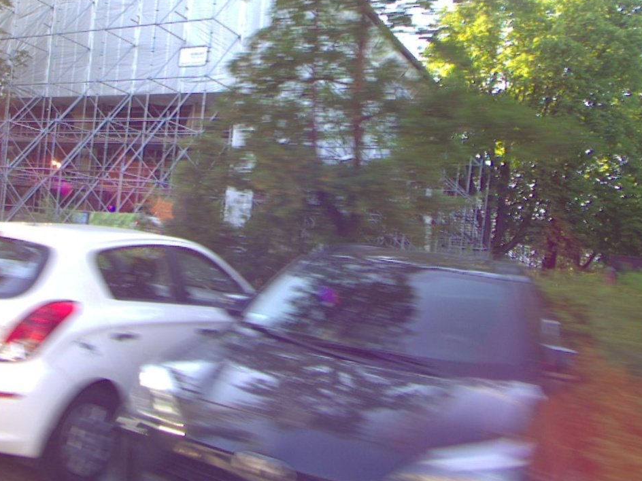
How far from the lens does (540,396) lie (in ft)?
9.52

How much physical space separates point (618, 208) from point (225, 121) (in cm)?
4036

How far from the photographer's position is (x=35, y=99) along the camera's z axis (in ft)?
98.5

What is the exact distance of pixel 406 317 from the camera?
17.3 feet

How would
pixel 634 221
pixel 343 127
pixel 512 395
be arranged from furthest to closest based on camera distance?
pixel 634 221
pixel 343 127
pixel 512 395

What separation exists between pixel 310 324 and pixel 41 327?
1.75 metres

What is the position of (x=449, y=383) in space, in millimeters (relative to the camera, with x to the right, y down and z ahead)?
(513, 566, 2856)

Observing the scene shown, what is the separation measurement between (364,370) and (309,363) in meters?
0.24

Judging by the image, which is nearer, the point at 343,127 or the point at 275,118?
the point at 275,118

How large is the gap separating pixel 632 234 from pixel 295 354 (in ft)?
136

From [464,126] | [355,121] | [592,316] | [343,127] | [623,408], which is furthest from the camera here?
[343,127]

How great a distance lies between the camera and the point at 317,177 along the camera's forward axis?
6925 mm

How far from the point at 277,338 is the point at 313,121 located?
4.85 meters

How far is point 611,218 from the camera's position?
43.3 m

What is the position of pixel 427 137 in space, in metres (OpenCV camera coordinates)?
(1.02, -0.98, 7.00)

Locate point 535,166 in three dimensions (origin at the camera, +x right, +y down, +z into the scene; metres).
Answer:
(2.28, -0.78, 7.84)

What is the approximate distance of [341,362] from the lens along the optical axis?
3052mm

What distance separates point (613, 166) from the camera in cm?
3975

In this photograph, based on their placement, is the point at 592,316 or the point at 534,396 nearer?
the point at 534,396

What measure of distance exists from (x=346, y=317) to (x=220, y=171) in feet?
15.2

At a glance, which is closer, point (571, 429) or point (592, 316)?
point (571, 429)

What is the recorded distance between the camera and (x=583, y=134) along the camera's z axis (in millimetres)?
6249

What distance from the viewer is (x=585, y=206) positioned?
3949cm
